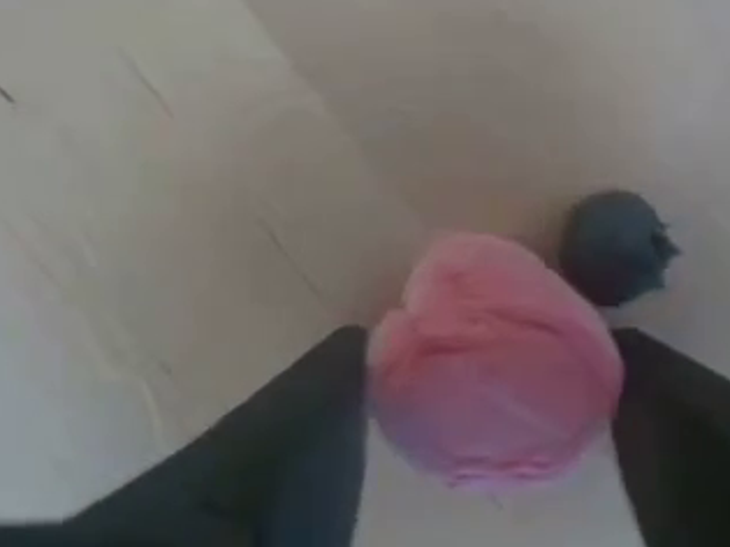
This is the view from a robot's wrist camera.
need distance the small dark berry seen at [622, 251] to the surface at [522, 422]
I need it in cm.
Roughly 2.7 centimetres in a straight line.

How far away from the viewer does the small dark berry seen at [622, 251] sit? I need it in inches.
The depth is 3.8 inches.

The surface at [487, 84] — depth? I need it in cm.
9.4 centimetres or so.

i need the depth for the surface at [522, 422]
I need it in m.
It's about 0.084 metres away.

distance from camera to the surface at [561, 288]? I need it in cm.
Approximately 8.6 centimetres.

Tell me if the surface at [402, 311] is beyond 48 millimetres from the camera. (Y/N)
Y

